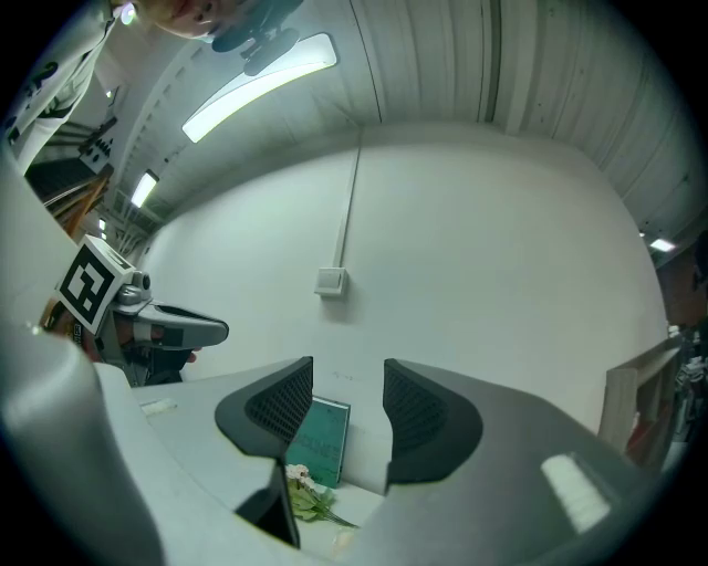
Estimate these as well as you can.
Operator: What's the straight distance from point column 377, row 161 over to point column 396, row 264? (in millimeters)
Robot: 574 mm.
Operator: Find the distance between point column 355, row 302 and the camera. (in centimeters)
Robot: 49 cm.
